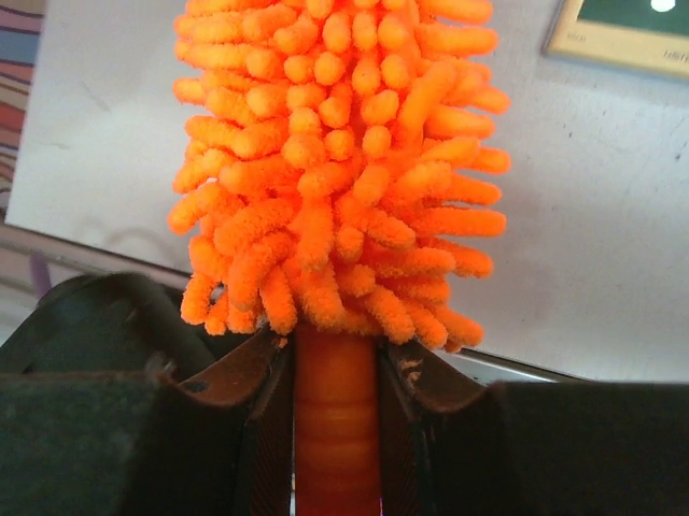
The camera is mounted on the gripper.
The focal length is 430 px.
(1) Could you work out the distance between point (17, 341) and point (146, 215), in cm?
Solution: The distance is about 17.8 centimetres.
(2) How far off is point (164, 320) from point (425, 68), in cm?
Solution: My estimate is 13.4 centimetres.
(3) In this image, is point (146, 215) over 20 centimetres away from the camera? Return a boolean.
Solution: True
